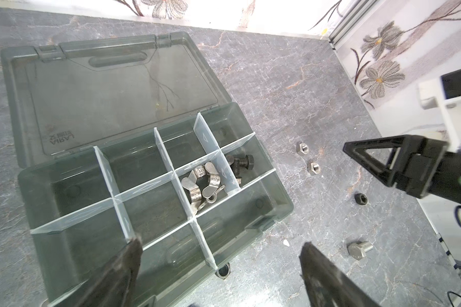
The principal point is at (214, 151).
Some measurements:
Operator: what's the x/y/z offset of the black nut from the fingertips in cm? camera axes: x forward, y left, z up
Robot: (27.5, -30.3, -4.6)
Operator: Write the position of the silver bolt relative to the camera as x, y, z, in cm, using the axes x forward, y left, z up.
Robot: (31.4, -25.2, -16.9)
